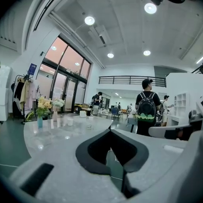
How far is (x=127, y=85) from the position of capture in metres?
4.686

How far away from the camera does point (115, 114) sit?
3994 millimetres

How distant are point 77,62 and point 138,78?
5.106 meters

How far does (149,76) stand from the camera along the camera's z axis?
3.802 meters

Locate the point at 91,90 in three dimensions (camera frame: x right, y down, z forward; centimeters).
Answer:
(-88.8, -101.9, 538.7)

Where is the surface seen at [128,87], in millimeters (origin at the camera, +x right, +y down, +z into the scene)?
(2240, -1200, 4641)

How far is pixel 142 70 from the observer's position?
4161 millimetres

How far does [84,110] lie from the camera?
407.9cm

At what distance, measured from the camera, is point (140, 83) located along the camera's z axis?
4.232 metres

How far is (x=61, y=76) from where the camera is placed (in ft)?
10.452

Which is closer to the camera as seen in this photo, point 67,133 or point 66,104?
point 67,133

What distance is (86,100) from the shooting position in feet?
16.297

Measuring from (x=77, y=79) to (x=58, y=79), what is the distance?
1.455 m

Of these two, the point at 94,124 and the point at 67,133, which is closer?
the point at 67,133

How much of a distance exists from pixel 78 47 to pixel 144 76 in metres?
5.634

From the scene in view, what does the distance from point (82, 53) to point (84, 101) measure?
3.945 metres

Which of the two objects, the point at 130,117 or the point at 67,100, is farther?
the point at 67,100

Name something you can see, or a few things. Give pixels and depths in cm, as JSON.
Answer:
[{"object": "cups", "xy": [69, 121], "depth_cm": 65.8}]
